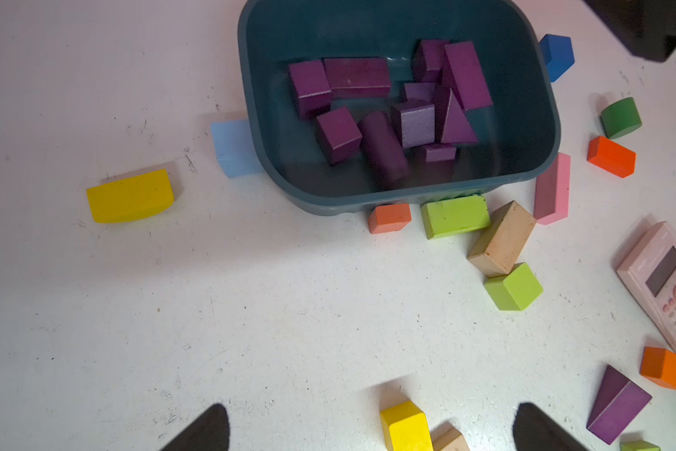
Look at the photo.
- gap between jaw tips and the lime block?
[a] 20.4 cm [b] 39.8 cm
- [a] 20.4 cm
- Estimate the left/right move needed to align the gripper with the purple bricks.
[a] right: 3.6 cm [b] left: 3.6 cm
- [a] right: 3.6 cm
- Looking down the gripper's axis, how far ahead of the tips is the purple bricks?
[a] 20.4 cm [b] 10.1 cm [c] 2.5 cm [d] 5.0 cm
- [a] 20.4 cm
